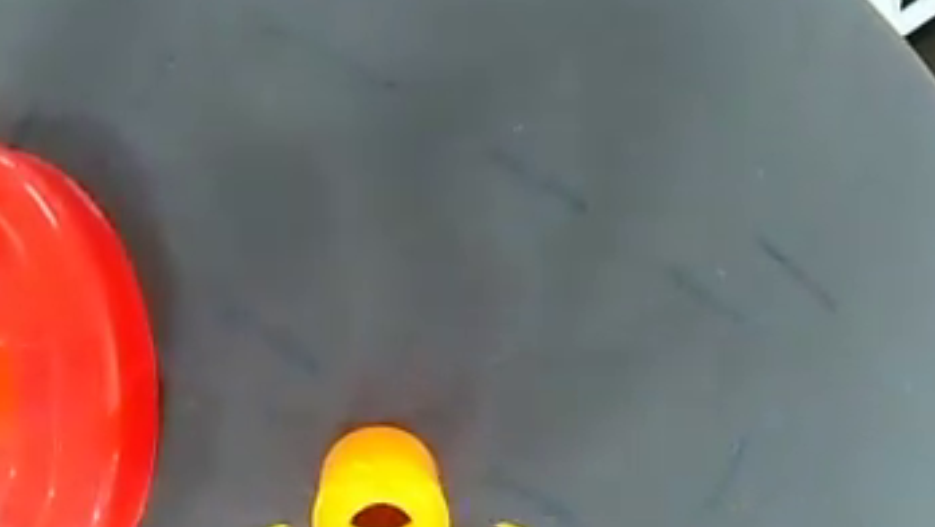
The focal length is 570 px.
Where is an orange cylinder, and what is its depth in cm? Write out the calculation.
Pixel: (380, 514)
Edges: (313, 510), (447, 510)
Size in pixels = 447 - 313 = 134 px
Real size ≈ 2.9 cm
Depth = focal length · real size / size in pixels = 570 · 2.9 / 134 = 12.3 cm
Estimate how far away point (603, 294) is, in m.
0.171
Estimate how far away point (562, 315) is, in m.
0.169
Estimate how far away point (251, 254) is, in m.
0.164
